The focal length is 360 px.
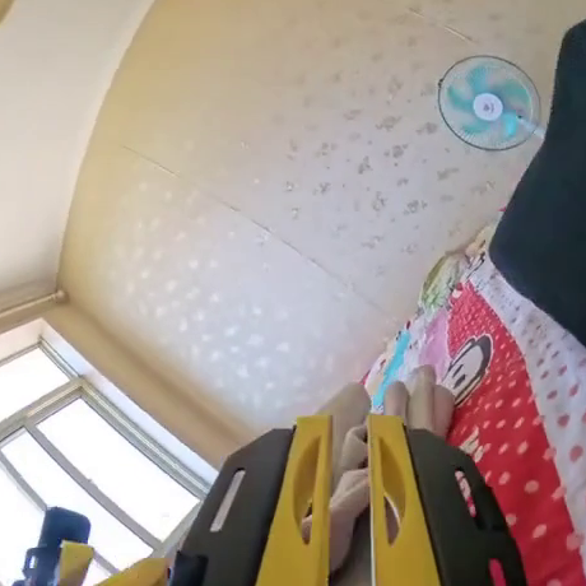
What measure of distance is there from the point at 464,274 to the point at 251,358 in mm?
1414

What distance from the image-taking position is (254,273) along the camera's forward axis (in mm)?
2064

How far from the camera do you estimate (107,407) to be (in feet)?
7.73

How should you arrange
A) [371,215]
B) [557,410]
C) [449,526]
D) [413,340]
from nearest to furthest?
1. [449,526]
2. [557,410]
3. [413,340]
4. [371,215]

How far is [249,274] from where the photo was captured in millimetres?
2078

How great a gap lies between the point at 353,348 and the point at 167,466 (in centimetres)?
147.3

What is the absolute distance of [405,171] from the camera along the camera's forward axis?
1644 millimetres

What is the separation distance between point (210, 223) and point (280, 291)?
1.942 ft

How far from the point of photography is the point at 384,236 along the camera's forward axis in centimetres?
172.7

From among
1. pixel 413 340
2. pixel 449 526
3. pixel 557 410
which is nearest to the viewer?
pixel 449 526

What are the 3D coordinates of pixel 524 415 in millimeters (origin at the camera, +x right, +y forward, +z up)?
(156, 197, -73)

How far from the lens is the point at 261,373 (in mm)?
2148

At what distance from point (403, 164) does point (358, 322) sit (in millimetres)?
813

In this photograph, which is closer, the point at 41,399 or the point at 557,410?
the point at 557,410

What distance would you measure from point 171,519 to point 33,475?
928 millimetres

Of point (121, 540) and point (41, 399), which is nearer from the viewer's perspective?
point (121, 540)

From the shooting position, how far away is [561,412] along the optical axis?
162 mm

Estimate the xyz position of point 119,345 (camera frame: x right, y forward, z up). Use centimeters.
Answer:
(-136.3, 264.8, -33.0)

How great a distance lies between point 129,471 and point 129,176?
194.4cm

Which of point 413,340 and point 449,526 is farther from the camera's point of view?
point 413,340

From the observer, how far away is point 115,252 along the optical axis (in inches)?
98.83

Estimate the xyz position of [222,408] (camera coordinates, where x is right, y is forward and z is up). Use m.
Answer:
(-0.499, 2.340, -0.760)

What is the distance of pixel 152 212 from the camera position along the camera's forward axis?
2.31 m
